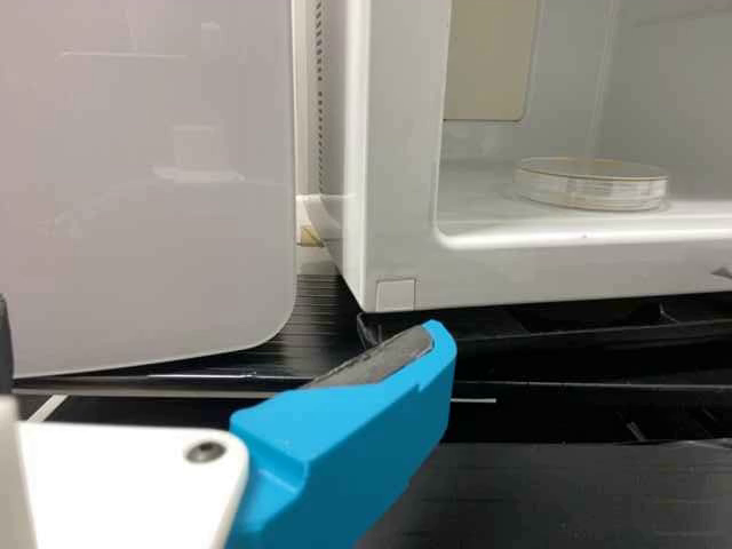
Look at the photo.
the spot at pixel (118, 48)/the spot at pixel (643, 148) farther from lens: the spot at pixel (643, 148)
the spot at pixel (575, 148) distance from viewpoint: 18.9 inches
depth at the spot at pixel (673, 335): 10.4 inches
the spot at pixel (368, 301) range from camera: 9.3 inches
